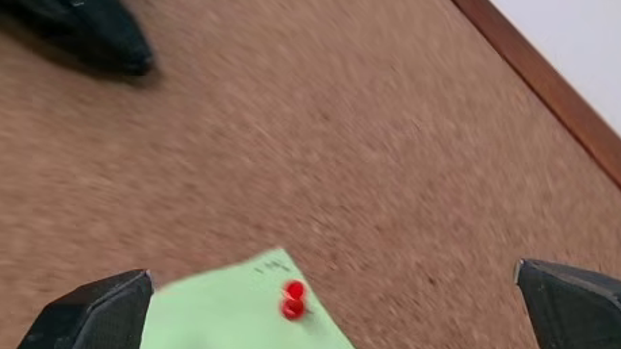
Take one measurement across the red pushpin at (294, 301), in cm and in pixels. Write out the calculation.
Real size ≈ 1.2 cm
Opposite edges: (294, 280), (294, 319)
Size in pixels = 319 - 280 = 39 px
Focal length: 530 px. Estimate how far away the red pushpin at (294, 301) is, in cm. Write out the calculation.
Distance from the camera = focal length · real size / size in pixels = 530 · 1.2 / 39 = 16.3 cm
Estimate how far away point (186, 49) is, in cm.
22.5
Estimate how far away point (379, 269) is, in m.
0.177
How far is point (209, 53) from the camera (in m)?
0.224
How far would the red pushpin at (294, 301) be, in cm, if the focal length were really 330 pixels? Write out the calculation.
Distance from the camera = focal length · real size / size in pixels = 330 · 1.2 / 39 = 10.2 cm
